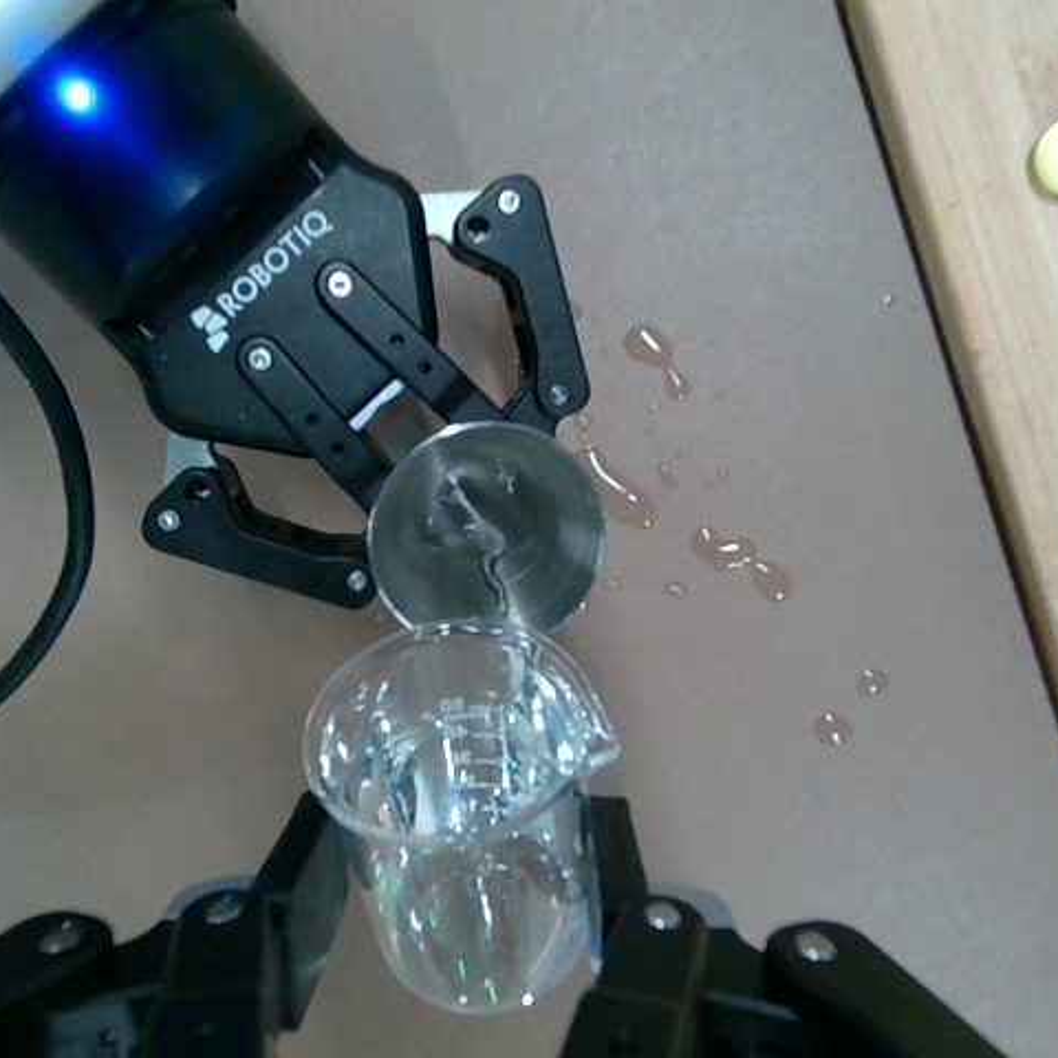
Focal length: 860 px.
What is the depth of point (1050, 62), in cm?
24.9
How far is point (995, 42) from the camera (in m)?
0.250
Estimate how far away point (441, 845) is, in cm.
14.1
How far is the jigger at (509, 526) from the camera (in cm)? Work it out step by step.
True span ≈ 4.4 cm
Edge pixels: (369, 520), (602, 531)
Apparent span = √((602 - 369)² + (531 - 520)²) = 233 px
Distance = focal length × true span / apparent span = 860 × 4.4 / 233 = 16.2 cm
